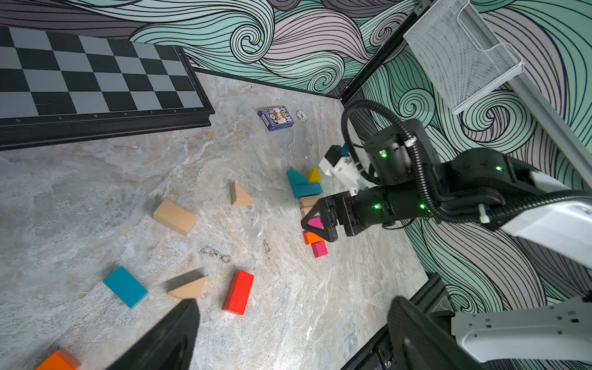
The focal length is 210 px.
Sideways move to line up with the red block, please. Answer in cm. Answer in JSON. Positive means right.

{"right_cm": -8.8}

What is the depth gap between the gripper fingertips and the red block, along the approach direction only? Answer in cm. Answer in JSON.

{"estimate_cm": 17.0}

